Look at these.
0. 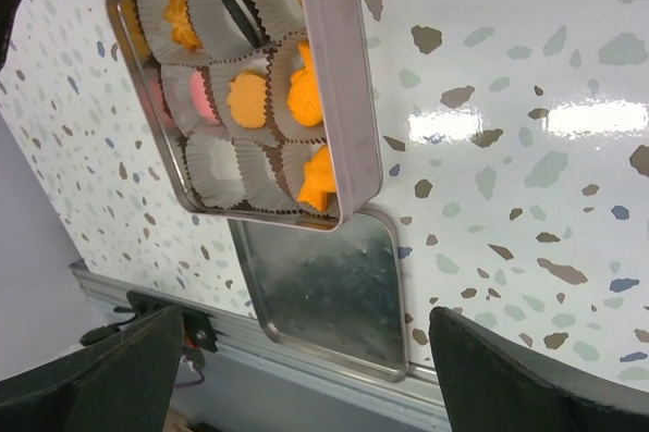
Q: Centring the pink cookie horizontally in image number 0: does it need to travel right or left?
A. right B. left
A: A
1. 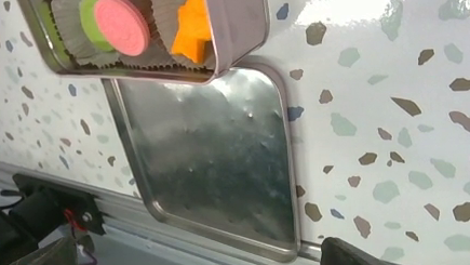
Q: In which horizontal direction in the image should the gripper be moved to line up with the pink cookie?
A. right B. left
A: B
